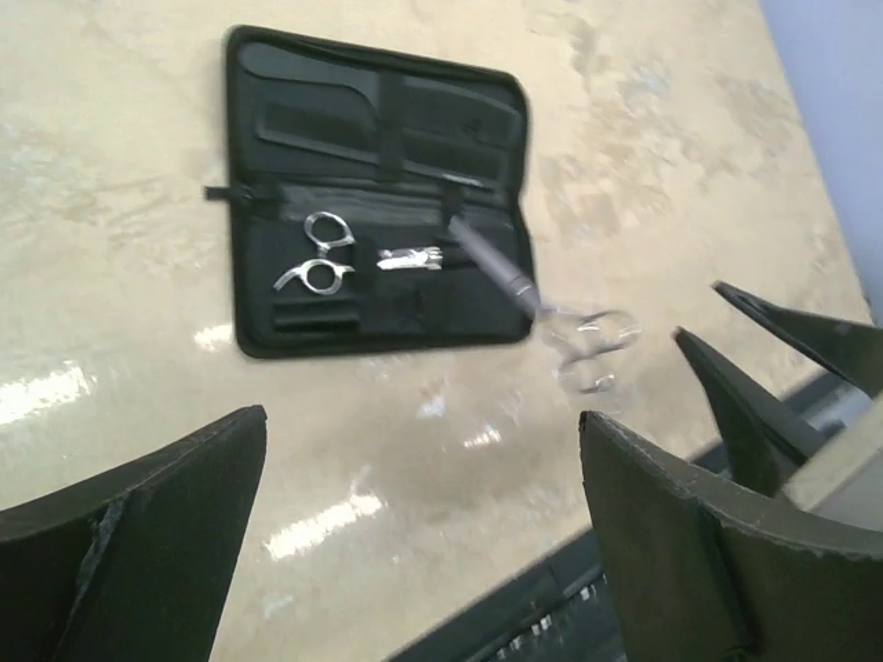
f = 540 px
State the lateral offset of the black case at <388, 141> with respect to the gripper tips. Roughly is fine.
Left 34 mm
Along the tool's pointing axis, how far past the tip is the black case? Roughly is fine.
Approximately 276 mm
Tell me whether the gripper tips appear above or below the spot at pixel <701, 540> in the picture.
Above
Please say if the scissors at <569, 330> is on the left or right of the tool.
Right
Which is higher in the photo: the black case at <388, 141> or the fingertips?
The black case at <388, 141>
